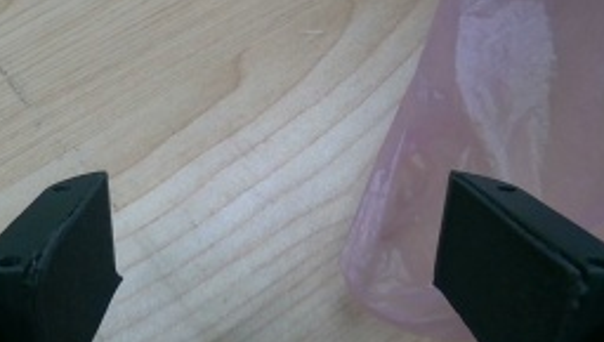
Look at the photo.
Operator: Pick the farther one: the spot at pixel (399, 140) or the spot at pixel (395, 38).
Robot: spot at pixel (395, 38)
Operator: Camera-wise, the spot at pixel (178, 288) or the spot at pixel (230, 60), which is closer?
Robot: spot at pixel (178, 288)
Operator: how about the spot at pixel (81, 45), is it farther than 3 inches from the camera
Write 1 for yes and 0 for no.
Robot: 1
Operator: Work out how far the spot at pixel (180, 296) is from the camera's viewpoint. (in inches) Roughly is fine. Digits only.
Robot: 5
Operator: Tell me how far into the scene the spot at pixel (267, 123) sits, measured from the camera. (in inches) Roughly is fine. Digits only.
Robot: 6
